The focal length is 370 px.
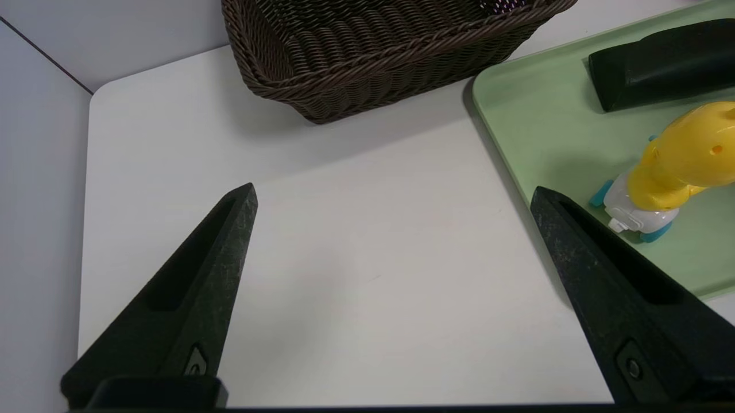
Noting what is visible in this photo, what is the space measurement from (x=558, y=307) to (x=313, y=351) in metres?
0.204

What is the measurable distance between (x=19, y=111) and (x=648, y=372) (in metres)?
0.505

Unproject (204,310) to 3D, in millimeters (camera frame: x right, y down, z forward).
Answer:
(-36, 22, 81)

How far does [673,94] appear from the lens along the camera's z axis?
0.340m

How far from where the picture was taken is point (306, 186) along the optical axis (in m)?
0.372

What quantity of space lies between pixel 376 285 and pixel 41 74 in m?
0.427

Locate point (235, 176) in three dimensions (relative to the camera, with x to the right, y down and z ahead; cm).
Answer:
(-13.8, -3.3, 38.8)

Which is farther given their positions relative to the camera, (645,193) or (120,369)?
(645,193)

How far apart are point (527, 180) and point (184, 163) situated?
35.6cm

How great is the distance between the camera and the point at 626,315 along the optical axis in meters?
0.078

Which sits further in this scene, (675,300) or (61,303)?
(61,303)

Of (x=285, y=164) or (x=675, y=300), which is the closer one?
(x=675, y=300)

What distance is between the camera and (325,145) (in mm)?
389

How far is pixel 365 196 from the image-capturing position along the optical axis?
0.359 metres

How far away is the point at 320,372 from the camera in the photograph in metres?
0.301

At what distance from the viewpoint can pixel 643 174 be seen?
10.92 inches

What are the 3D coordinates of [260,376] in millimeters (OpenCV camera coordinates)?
(-88, 139, 306)

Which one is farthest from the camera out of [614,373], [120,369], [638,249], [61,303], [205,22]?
[205,22]

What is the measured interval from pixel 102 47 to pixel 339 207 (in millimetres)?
345

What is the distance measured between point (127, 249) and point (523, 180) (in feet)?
1.294

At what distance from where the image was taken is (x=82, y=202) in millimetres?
408

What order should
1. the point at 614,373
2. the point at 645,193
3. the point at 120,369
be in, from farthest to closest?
the point at 645,193 > the point at 614,373 > the point at 120,369

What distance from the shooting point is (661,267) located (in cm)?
29.8
